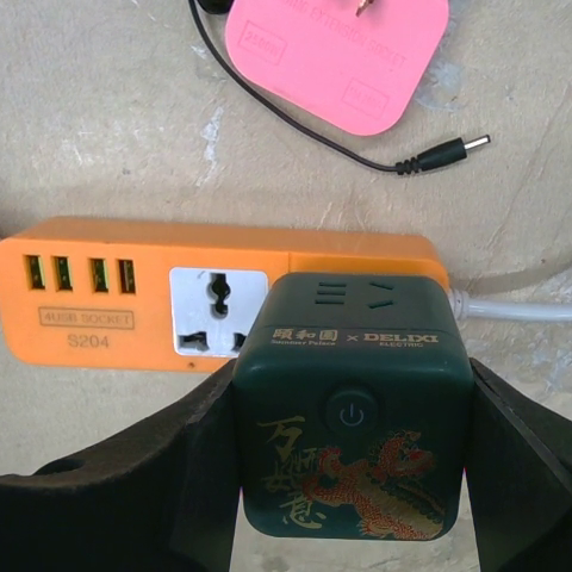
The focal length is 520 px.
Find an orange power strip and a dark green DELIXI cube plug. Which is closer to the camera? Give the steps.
Orange power strip: at (94, 310), depth ~ 18.1 cm
Dark green DELIXI cube plug: at (354, 370), depth ~ 11.9 cm
Compare the depths: 11.9 < 18.1
Closer: dark green DELIXI cube plug
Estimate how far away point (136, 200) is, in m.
0.200
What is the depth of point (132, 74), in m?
0.186
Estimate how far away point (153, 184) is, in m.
0.198
